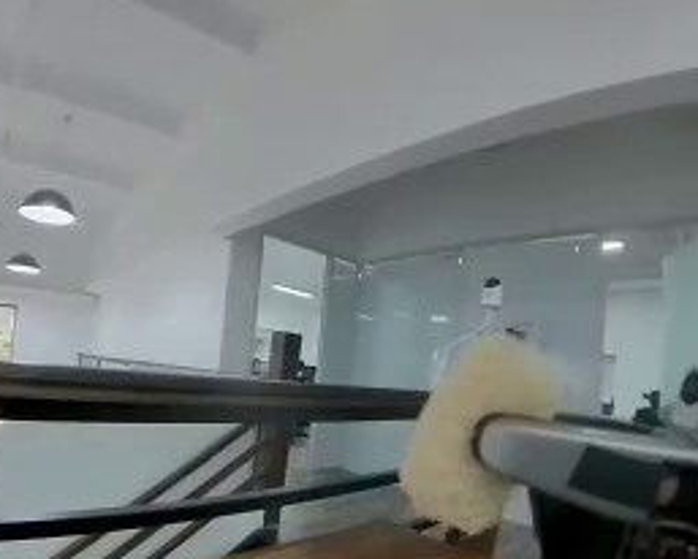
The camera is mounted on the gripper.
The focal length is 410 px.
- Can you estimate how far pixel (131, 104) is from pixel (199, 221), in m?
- approx. 1.71 meters
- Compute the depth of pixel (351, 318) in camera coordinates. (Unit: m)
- approx. 5.01 meters
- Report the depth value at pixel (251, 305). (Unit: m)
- approx. 3.83 meters
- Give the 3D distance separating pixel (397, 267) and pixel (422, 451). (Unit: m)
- approx. 4.68 meters
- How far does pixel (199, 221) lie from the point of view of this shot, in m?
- approx. 3.73 meters
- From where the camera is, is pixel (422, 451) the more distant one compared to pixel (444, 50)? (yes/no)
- no
